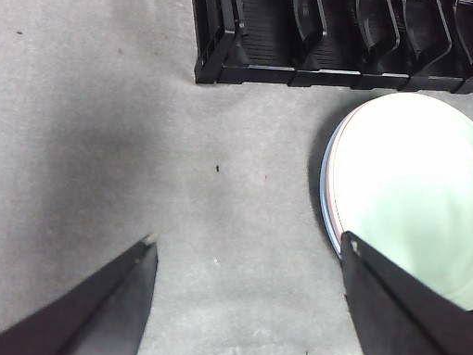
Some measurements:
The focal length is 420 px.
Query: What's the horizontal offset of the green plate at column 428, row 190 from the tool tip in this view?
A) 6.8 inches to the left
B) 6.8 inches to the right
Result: B)
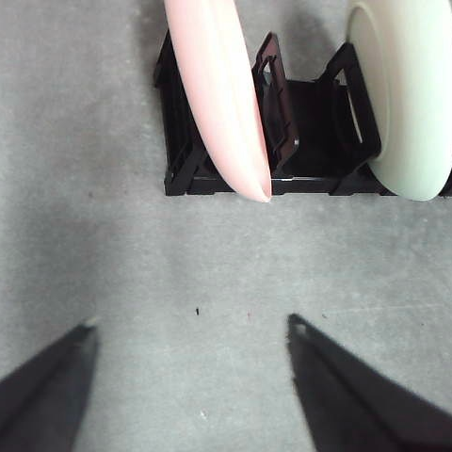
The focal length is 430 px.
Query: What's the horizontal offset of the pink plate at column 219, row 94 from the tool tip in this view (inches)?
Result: 0.5 inches to the right.
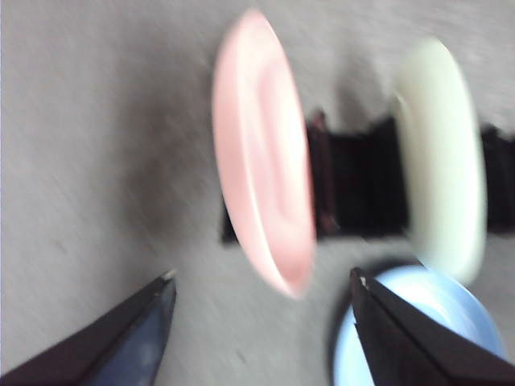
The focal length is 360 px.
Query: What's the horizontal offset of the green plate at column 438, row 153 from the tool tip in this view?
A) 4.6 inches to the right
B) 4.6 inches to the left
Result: A)
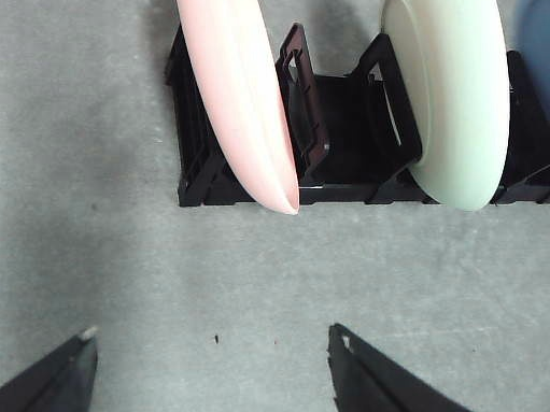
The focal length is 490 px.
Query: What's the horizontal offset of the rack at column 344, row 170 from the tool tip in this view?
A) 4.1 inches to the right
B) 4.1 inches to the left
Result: A)
